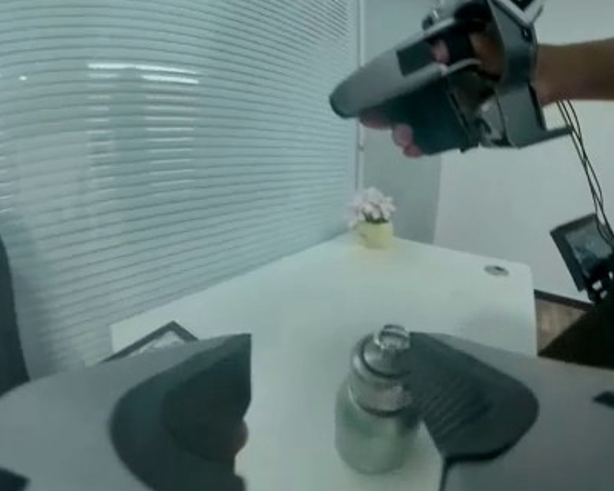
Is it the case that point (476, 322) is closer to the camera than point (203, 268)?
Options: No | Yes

Yes

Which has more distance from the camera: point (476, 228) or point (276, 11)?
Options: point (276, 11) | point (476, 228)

point (476, 228)

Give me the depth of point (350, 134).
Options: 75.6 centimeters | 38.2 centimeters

75.6 centimeters

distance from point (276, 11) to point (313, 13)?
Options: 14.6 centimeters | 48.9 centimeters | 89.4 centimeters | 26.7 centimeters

14.6 centimeters

